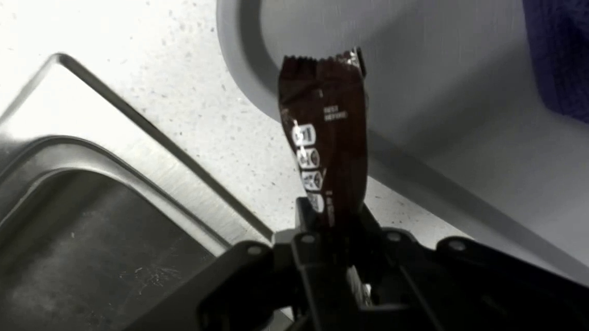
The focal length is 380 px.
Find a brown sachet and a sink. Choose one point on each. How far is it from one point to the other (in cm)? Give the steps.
Brown sachet: pixel (327, 139), depth ≈ 12.5 cm
Sink: pixel (154, 161), depth ≈ 24.2 cm
Gap in the image plane ≈ 9.0 cm
Depth gap = 24.2 - 12.5 = 11.7 cm
Straight-line distance = √(gap in the image plane² + depth gap²) = √(9.0² + 11.7²) = 14.8 cm
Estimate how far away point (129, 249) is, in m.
0.45
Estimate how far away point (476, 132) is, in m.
0.22
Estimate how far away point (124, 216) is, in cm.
42.0
